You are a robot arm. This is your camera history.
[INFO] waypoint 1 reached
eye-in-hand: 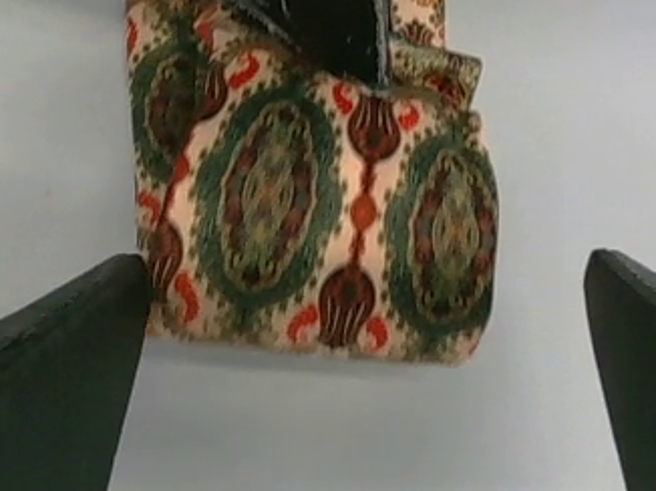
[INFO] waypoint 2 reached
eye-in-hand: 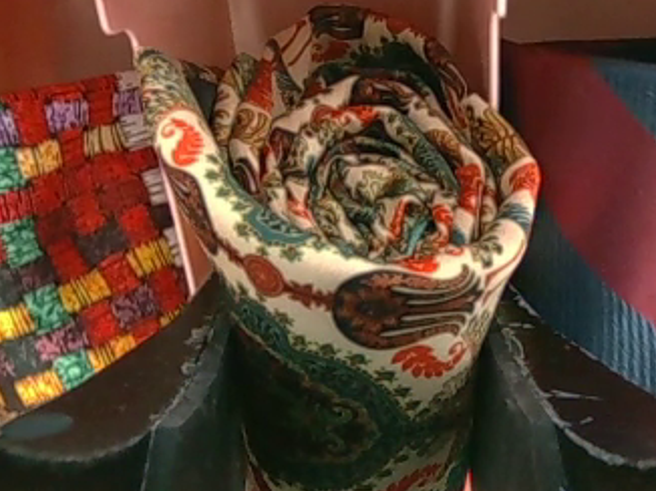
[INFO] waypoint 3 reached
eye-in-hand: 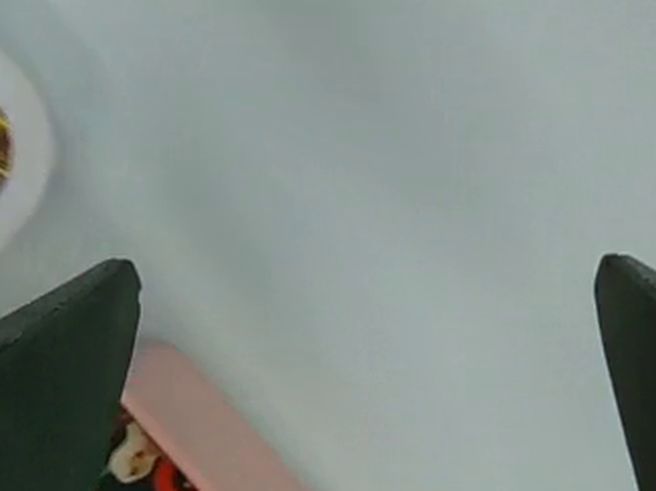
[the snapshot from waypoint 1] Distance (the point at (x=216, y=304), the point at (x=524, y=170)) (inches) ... 3.6
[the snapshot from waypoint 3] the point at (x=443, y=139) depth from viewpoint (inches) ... 14.0
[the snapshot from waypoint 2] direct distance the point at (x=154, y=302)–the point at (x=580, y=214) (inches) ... 3.2
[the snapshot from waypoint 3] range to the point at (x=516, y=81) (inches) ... 13.7
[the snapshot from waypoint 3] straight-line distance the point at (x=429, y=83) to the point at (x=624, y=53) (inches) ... 3.5
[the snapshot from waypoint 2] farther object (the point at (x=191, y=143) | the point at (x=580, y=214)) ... point at (x=580, y=214)
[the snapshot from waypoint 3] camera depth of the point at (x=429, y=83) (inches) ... 13.9
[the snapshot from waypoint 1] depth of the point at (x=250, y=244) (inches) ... 6.0
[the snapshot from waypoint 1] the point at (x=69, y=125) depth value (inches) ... 7.7
